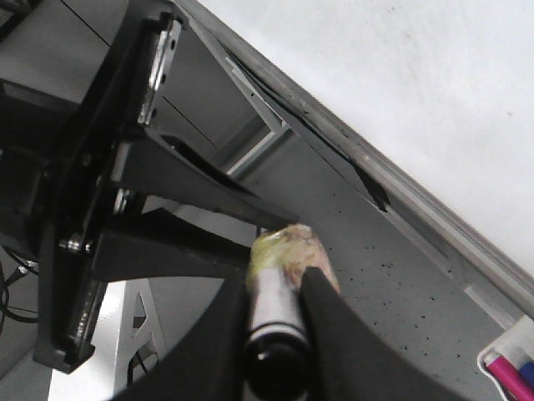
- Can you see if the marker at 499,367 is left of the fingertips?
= No.
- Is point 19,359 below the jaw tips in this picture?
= Yes.
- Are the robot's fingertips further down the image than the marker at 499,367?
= No.
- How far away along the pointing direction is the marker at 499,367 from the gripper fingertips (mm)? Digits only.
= 168
